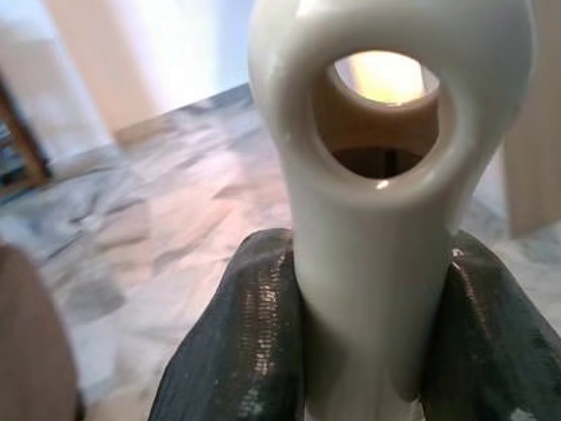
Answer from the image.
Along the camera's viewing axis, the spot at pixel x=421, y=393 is 8.4 centimetres out.
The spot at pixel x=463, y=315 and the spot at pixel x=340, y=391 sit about 2.2 centimetres from each other.
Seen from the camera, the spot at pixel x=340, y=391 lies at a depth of 8.0 centimetres.
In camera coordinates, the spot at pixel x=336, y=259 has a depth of 6.6 centimetres.
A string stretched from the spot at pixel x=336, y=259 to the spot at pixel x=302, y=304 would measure 1.1 centimetres.
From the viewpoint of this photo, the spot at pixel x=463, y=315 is 7.1 centimetres away.
